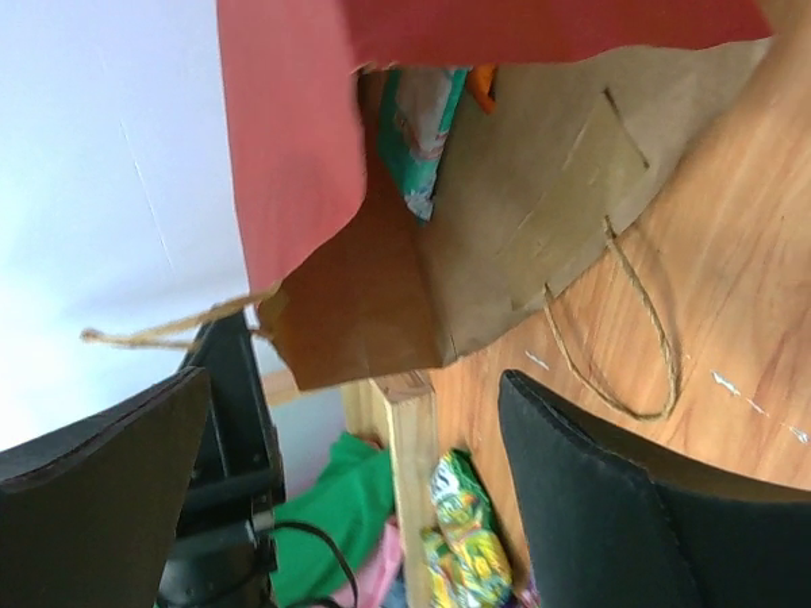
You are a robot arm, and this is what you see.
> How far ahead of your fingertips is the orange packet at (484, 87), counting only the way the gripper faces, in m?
0.226 m
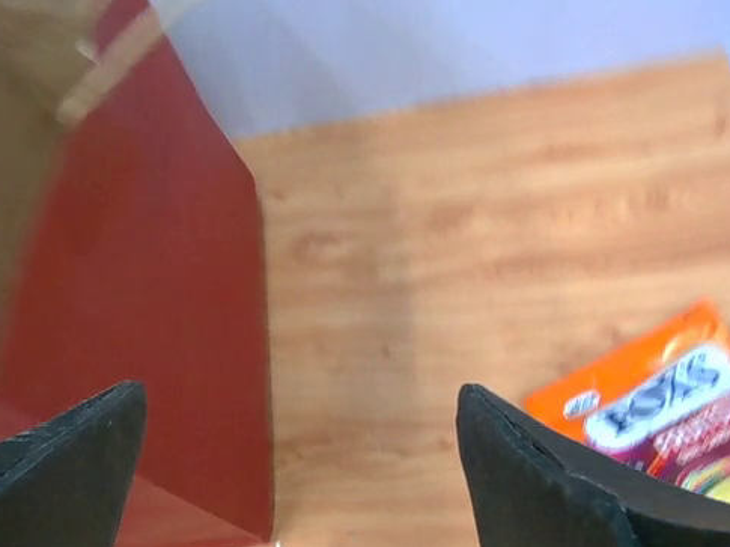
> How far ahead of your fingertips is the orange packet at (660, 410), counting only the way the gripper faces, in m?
0.107 m
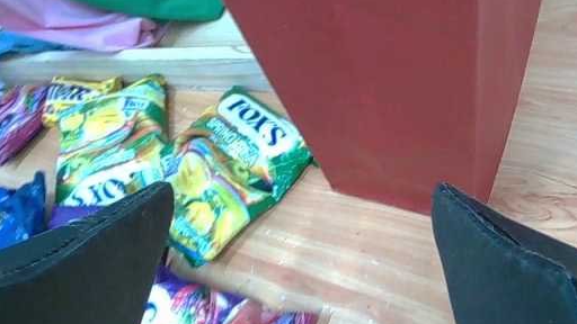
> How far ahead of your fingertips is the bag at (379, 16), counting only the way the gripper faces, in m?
0.057 m
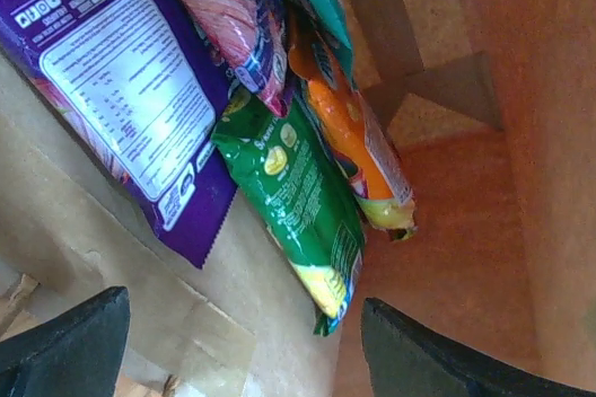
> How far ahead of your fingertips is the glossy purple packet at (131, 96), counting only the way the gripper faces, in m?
0.060 m
